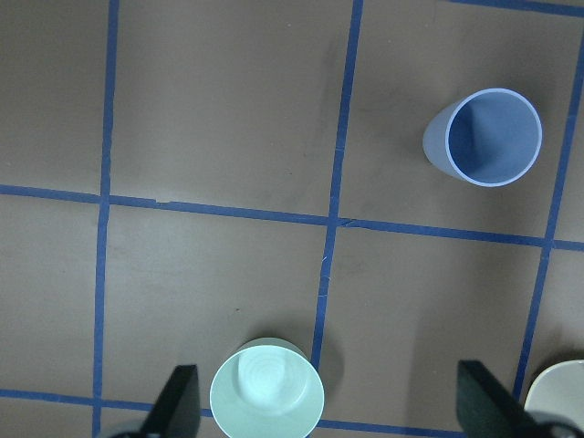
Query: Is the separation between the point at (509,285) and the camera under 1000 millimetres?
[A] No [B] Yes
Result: B
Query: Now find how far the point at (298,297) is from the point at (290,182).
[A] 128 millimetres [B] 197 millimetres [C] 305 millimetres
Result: A
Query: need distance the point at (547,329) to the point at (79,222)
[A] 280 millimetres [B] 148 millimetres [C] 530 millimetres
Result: C
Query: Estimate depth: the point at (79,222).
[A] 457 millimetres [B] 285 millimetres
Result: A
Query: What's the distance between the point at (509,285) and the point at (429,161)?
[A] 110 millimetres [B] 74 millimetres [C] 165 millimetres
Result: C
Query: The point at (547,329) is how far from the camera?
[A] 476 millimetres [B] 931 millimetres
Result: A
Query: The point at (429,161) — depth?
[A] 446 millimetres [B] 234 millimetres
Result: A
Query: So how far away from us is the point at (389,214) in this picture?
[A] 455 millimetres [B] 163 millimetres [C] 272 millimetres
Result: A
